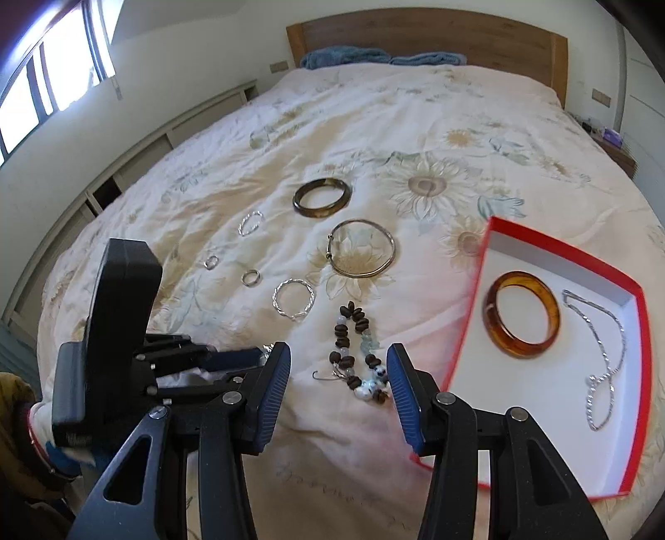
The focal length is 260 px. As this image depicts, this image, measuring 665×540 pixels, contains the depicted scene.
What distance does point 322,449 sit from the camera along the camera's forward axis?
5.82 inches

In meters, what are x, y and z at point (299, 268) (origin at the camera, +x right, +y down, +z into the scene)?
(-0.039, -0.015, 0.254)

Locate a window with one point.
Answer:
[46,82]

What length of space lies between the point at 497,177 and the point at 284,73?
205.4cm

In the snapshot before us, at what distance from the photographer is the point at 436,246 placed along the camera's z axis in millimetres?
237

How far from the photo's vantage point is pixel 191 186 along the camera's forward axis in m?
0.416

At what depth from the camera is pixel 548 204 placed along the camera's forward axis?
239 mm

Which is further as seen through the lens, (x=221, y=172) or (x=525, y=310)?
(x=221, y=172)

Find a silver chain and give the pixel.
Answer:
(609,374)

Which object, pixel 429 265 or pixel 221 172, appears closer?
pixel 429 265

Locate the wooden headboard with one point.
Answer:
(428, 37)

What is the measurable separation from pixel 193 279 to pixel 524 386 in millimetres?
351

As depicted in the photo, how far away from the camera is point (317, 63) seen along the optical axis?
101.8 centimetres

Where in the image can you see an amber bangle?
(521, 314)

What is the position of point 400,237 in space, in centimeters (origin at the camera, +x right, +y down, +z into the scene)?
(6.3, -4.7, 25.3)

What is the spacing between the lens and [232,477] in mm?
41

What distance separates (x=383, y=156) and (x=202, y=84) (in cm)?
178.8

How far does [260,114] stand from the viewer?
29.46 inches

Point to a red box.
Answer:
(635, 373)

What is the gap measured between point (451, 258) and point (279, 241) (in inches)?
7.33

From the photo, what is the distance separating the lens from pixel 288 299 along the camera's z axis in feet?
0.768

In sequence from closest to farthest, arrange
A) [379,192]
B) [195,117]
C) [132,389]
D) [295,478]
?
[132,389]
[295,478]
[379,192]
[195,117]
